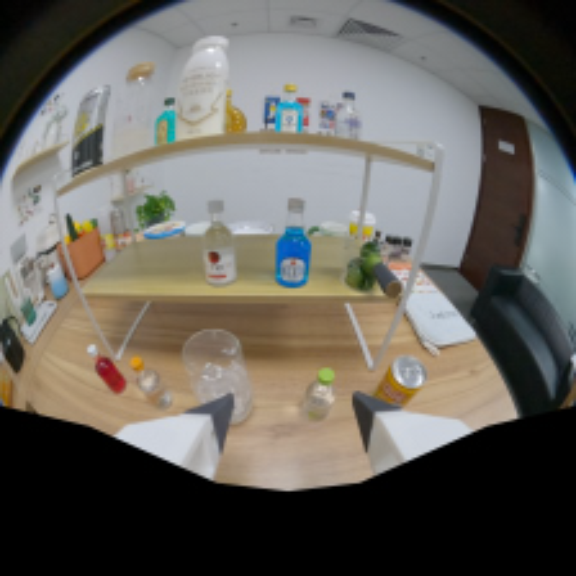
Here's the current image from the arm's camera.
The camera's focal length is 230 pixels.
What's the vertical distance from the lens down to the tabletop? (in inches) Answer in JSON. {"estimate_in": 12.0}
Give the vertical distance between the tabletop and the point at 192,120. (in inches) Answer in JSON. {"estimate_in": 13.8}
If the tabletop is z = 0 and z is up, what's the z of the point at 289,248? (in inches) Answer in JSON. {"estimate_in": 8.2}
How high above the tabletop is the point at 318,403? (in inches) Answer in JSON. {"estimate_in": 2.2}
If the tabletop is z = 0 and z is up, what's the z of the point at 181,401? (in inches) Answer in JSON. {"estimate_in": 0.0}
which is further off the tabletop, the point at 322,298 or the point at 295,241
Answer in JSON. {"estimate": "point at 295,241"}
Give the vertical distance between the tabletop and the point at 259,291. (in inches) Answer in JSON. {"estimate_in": 6.3}
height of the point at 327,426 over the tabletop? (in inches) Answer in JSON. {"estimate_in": 0.0}
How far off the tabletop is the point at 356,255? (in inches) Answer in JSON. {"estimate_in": 8.0}
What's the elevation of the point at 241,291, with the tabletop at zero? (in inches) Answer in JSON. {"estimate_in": 6.3}
